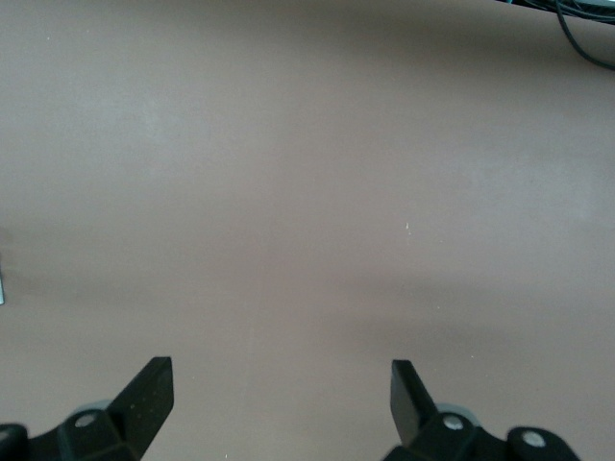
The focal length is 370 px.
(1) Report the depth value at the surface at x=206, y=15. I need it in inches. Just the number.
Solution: 20.7
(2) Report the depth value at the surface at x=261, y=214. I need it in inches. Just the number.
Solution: 22.0
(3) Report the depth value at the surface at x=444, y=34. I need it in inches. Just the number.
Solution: 21.2
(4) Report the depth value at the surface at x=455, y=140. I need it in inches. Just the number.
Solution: 21.9
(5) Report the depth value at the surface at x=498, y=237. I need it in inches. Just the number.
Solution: 22.6
